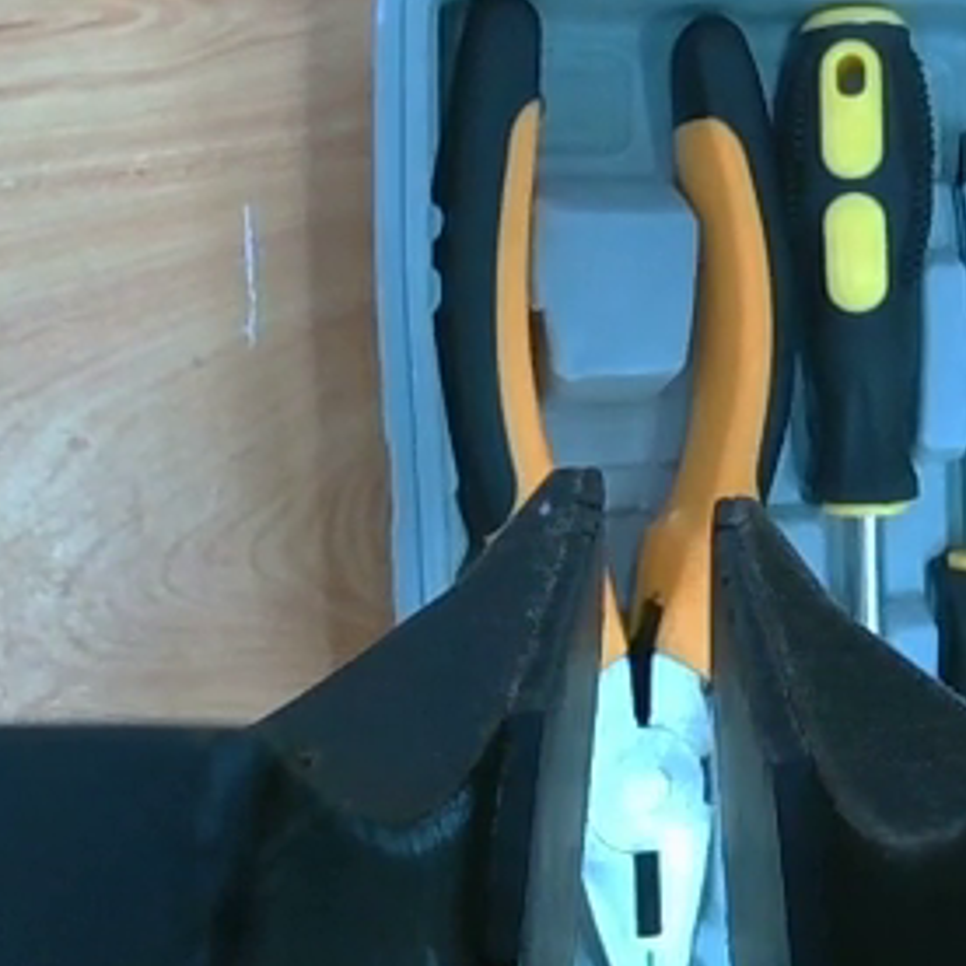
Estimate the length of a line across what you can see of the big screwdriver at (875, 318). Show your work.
Real size ≈ 2.1 cm
Opposite edges: (799, 318), (922, 318)
Size in pixels = 922 − 799 = 123 px
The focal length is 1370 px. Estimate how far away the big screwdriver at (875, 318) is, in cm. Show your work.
Distance from the camera = focal length × real size ÷ size in pixels = 1370 × 2.1 ÷ 123 = 23.4 cm
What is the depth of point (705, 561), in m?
0.216
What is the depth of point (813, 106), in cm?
22.1
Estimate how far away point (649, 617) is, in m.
0.217
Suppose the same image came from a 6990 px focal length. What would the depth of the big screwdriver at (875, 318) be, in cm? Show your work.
Distance from the camera = focal length × real size ÷ size in pixels = 6990 × 2.1 ÷ 123 = 119.3 cm
